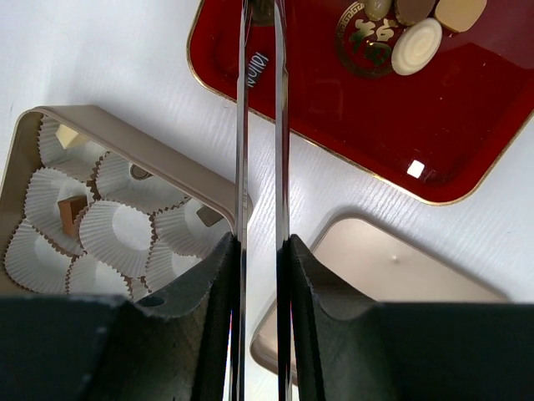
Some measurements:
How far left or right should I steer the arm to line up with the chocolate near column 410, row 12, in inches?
Maybe 3.8 inches right.

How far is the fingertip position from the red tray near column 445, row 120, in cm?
18.4 centimetres.

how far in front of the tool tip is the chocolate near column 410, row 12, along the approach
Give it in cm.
Something like 15.0 centimetres.

